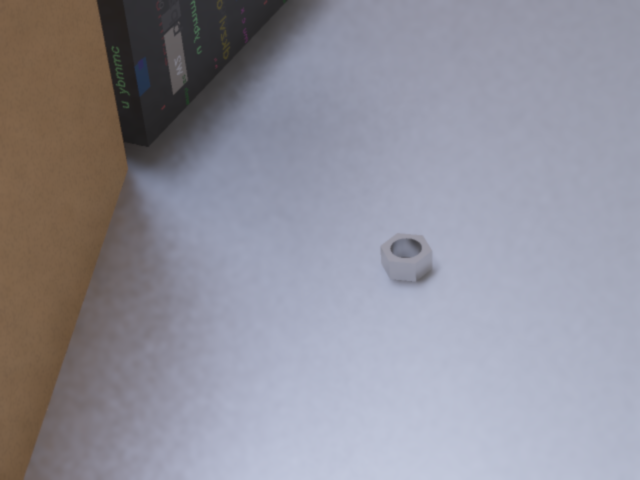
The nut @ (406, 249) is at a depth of 38.7 centimeters.
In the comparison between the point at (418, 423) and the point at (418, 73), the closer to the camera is the point at (418, 423).
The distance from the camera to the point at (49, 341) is 35.2 centimeters.
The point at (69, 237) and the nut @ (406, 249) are 9.5 centimeters apart.
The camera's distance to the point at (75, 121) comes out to 37.5 centimeters.
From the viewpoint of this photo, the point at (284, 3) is 51.0 centimeters away.
